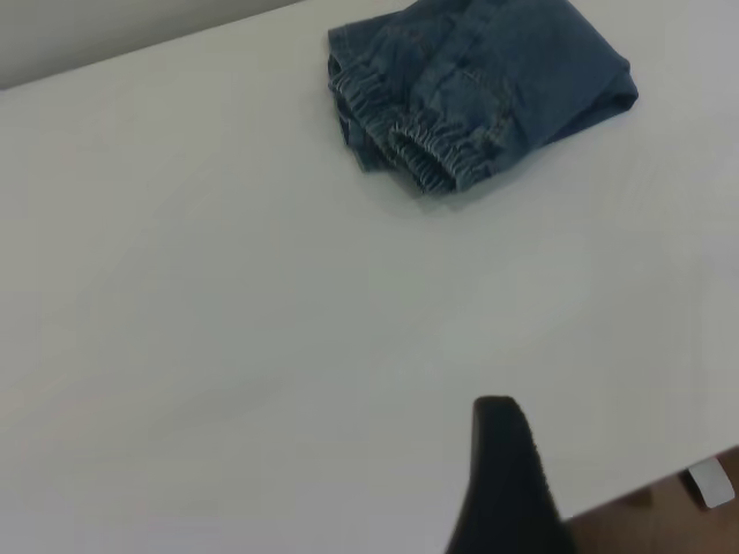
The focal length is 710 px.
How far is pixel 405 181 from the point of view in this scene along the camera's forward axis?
635 mm

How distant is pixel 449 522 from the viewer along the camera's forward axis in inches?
20.19

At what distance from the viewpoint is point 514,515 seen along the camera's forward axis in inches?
3.50

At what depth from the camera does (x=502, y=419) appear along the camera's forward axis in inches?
4.56

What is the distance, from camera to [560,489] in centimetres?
52.3

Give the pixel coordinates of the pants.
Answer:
[479,85]
